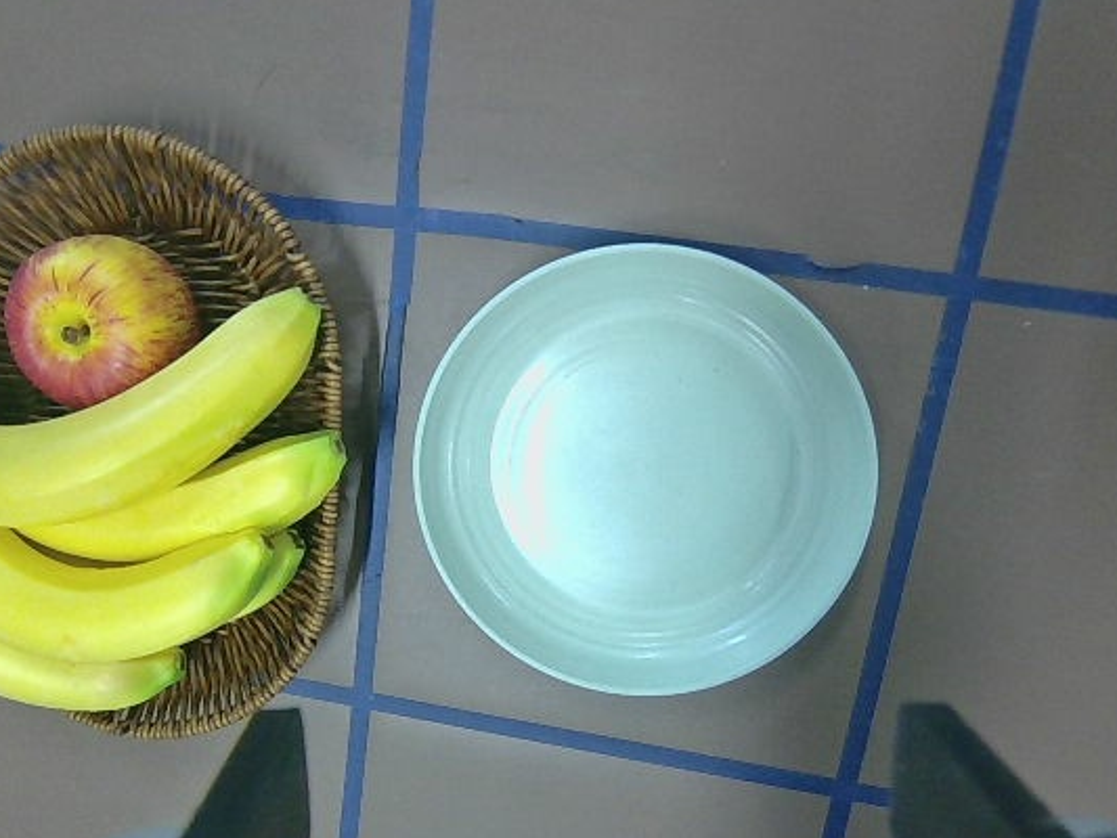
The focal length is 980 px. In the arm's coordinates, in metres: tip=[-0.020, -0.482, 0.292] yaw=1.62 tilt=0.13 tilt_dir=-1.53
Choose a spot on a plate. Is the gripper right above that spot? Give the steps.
Plate: at (648, 459)
Going straight down, the gripper lands at: (651, 446)
Gap right in the image ≈ -0.001 m
Gap up in the image ≈ -0.006 m
Image right, in the arm's axes = (cos(yaw), sin(yaw)) = (cos(1.62), sin(1.62)) = (-0.049, 0.999)
Image up, in the arm's axes = (-sin(yaw), cos(yaw)) = (-0.999, -0.049)
Move = gap right × image right + gap up × image up = -0.001 × (-0.049, 0.999) + (-0.006) × (-0.999, -0.049) = (0.006, -0.001) m
New position = tip + move = (-0.020, -0.482) + (0.006, -0.001) = (-0.014, -0.483) m
Distance to move = √(0.006² + (-0.001)²) = 0.006 m
Lined up (within 0.02 m)? 0.006 < 0.02, so yes
